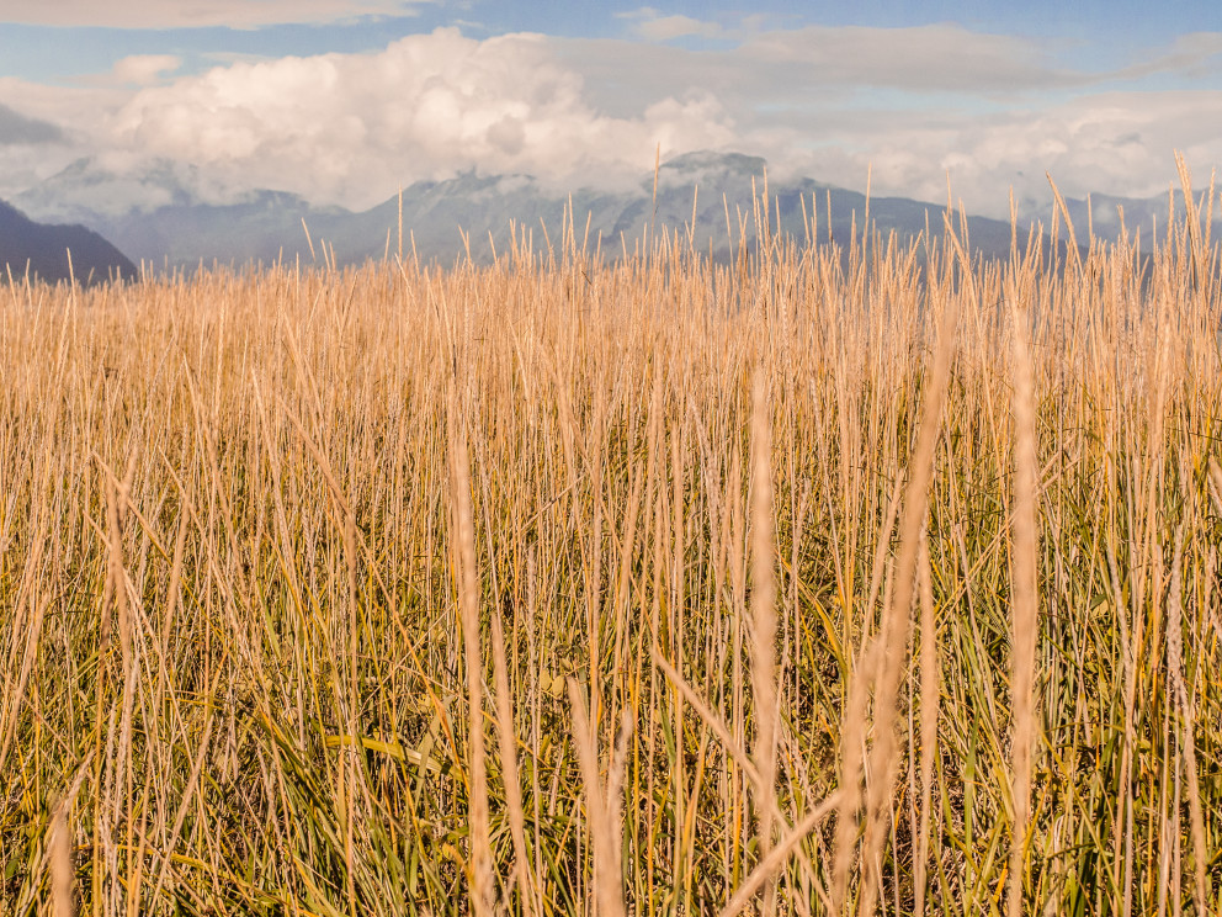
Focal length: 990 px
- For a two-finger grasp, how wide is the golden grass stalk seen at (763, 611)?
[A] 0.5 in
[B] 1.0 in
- [A] 0.5 in
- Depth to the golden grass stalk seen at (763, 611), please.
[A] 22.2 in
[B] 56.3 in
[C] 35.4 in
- [A] 22.2 in
